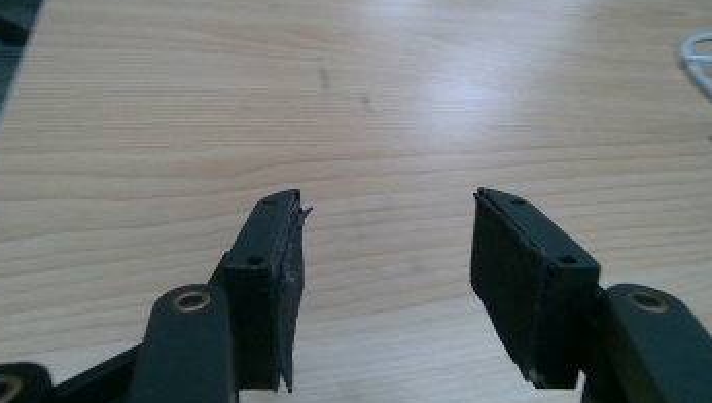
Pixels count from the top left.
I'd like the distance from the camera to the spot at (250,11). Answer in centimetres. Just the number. 27.4
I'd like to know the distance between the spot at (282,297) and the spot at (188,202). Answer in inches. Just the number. 4.6
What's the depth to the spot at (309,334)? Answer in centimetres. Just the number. 15.6
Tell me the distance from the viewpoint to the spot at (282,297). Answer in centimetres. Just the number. 7.8
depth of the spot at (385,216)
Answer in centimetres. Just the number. 19.4
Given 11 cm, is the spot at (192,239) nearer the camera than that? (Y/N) N
